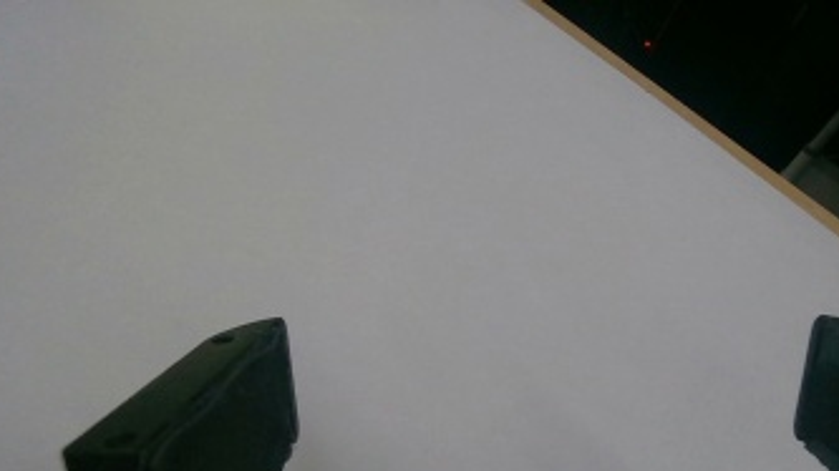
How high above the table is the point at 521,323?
It's 0.0 cm up.
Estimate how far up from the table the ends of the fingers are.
The tips are 6.3 cm up.
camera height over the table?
The camera is at 13.8 cm.
